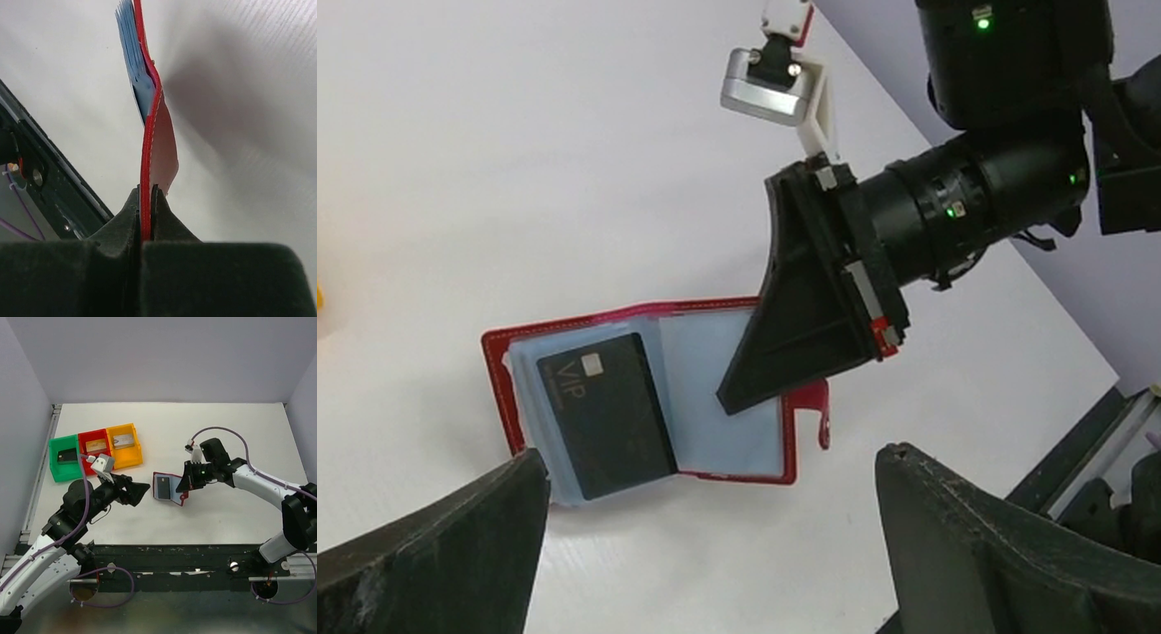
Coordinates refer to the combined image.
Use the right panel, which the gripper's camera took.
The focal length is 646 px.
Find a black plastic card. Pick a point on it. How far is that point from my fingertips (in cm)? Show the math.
Where the fingertips would meet: pixel (713, 457), depth ≈ 14.9 cm
Black plastic card: pixel (605, 415), depth ≈ 33.5 cm
Ahead = object depth − fingertip depth = 33.5 − 14.9 = 18.6 cm
Right of the fingertips ≈ -6.4 cm
Down from the fingertips ≈ 0.1 cm
Straight-line distance = √(ahead² + right² + down²) = √(18.6² + (-6.4)² + 0.1²) = 19.7 cm
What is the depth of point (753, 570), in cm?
41.1
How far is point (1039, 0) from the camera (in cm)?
24.6
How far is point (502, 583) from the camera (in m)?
0.118
